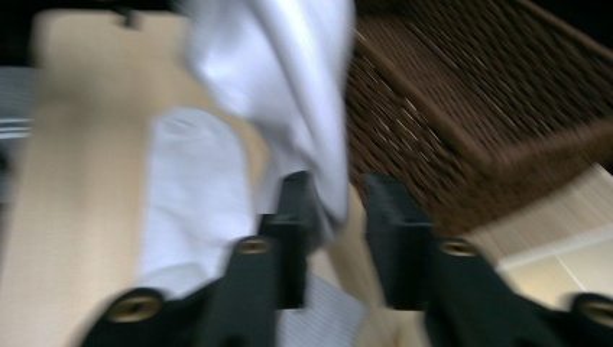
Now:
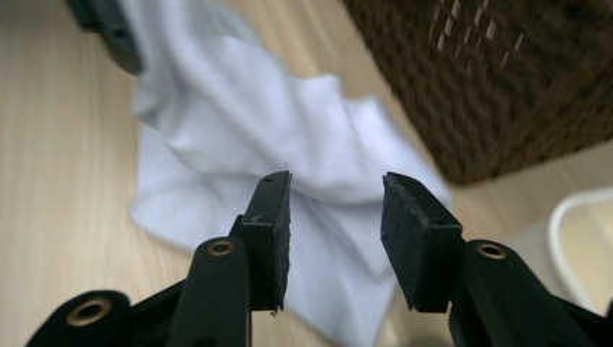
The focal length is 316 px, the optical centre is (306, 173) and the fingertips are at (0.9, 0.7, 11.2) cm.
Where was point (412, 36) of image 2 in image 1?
[364, 137]
